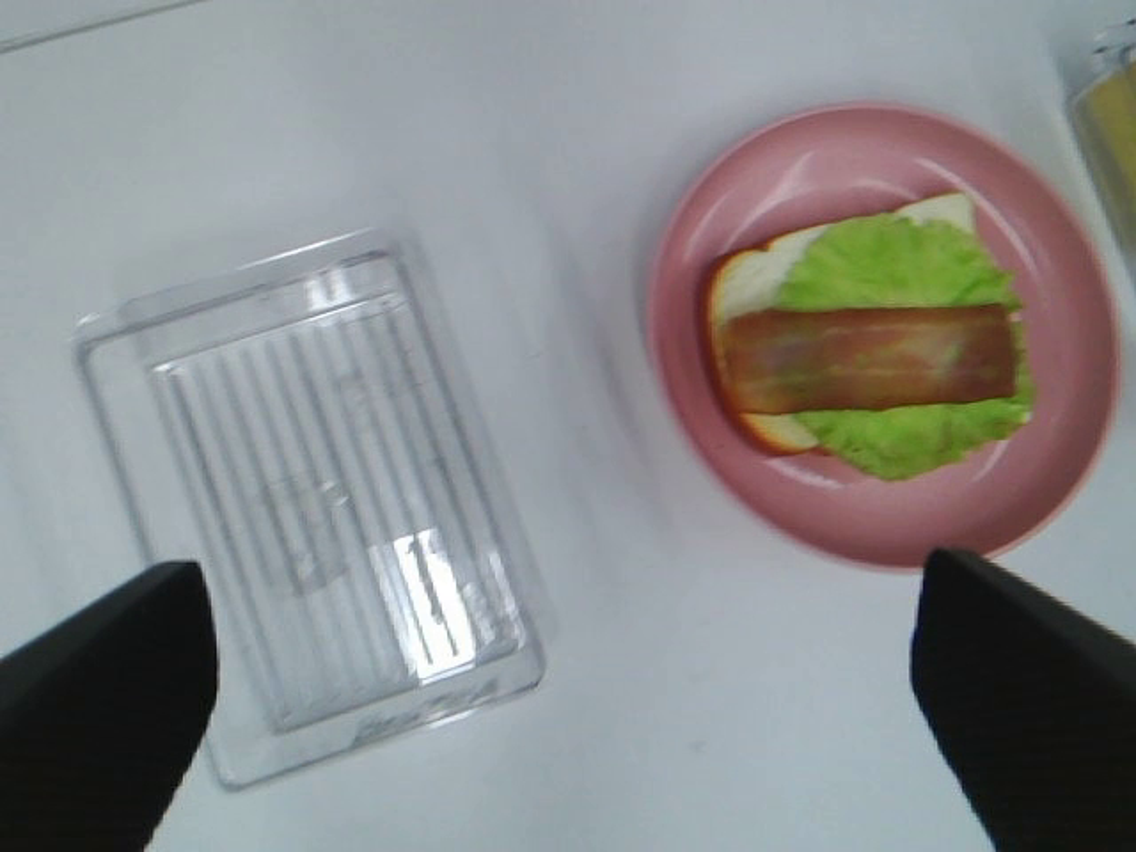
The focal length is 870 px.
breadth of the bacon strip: 4.3 cm
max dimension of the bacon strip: 12.8 cm
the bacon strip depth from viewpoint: 38.1 cm
